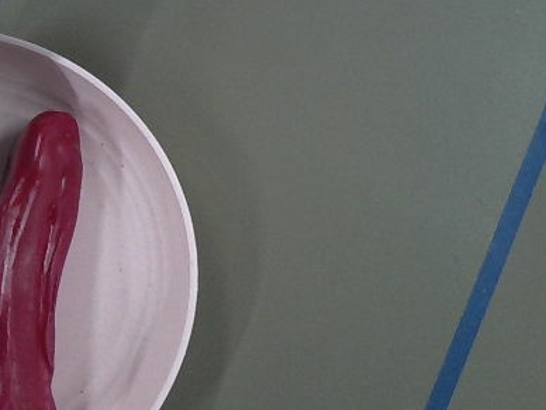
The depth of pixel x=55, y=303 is 10.2in.
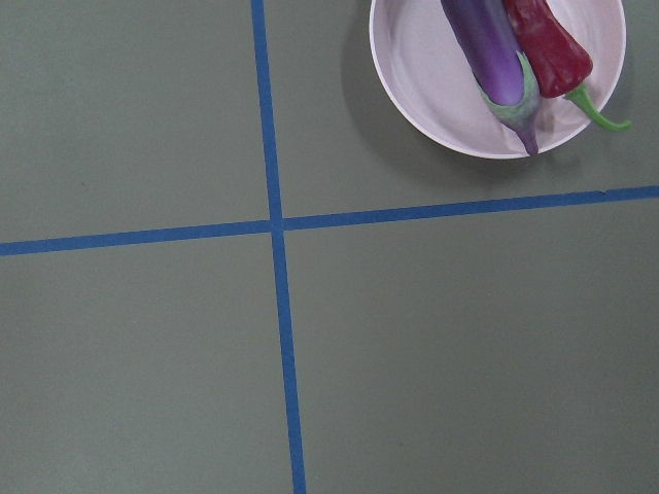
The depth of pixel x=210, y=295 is 15.2in.
